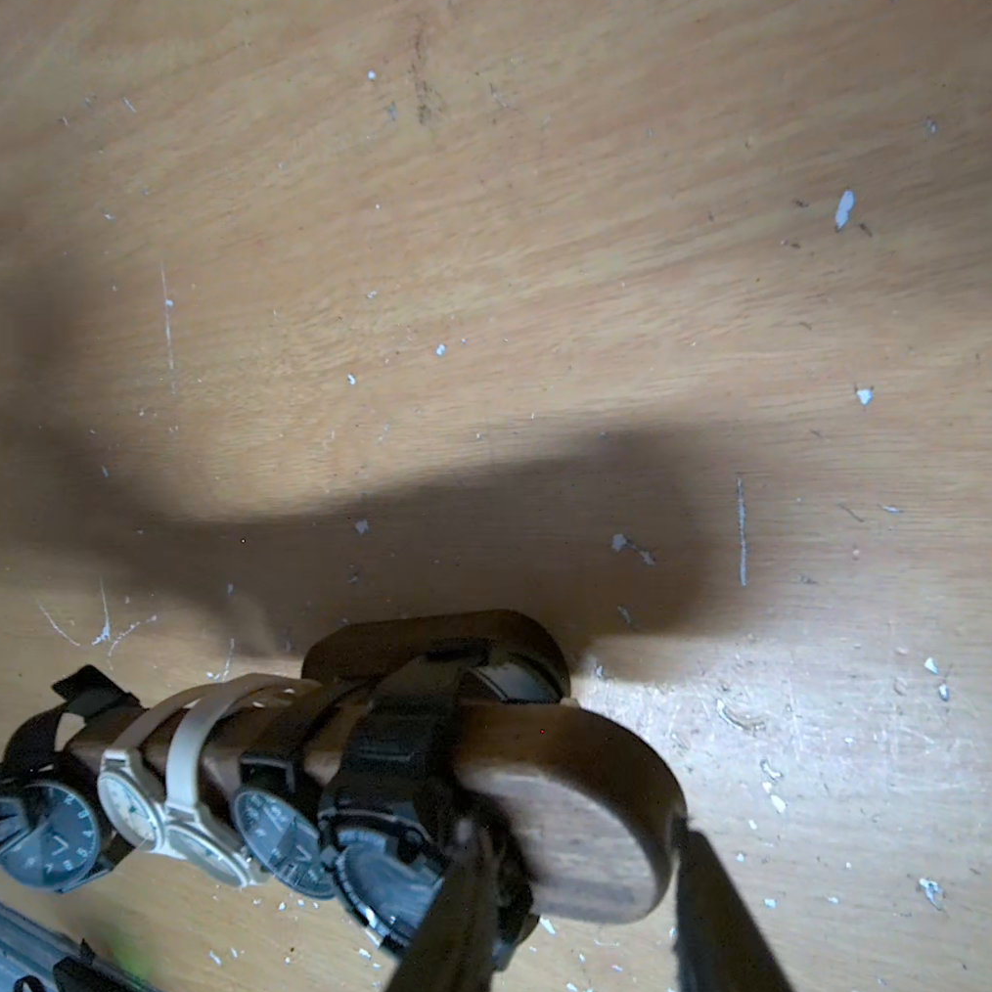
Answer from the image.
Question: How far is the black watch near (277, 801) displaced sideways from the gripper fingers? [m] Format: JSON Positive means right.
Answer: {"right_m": -0.08}

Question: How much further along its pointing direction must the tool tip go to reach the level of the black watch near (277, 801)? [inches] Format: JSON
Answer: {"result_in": 2}

